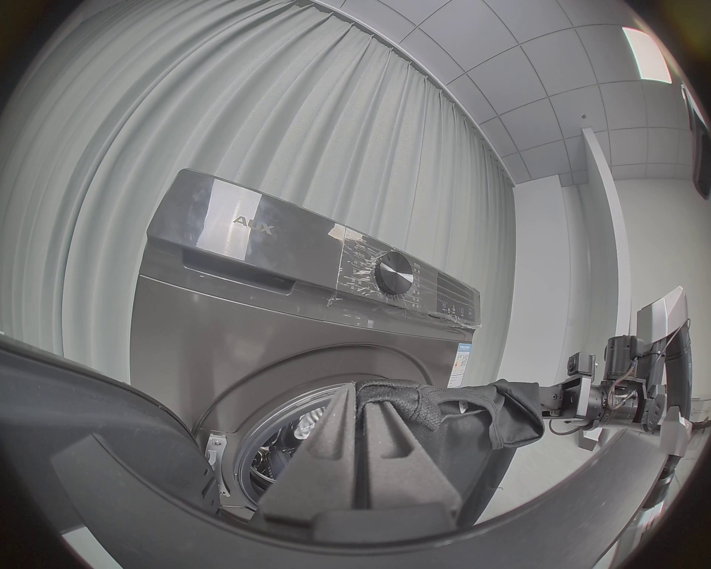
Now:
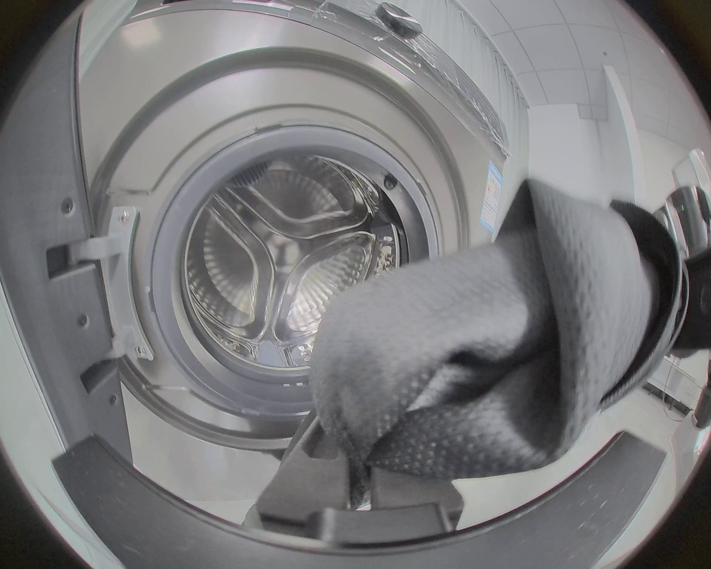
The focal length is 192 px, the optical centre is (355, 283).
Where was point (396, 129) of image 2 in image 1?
[382, 369]
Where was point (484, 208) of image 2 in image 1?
[450, 380]
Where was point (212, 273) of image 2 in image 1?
hidden
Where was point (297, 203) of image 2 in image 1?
hidden
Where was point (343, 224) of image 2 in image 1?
hidden
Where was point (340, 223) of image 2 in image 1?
hidden
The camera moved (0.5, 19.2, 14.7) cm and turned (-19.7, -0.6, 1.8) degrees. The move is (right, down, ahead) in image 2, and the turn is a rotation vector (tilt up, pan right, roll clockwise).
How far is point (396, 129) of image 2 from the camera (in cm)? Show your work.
Match in image 1: (382, 369)
Lens distortion: too large to triangulate
Estimated depth ≈ 16.5 cm
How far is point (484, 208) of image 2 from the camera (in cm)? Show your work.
Match in image 1: (450, 380)
Lens distortion: too large to triangulate
Estimated depth ≈ 26.6 cm
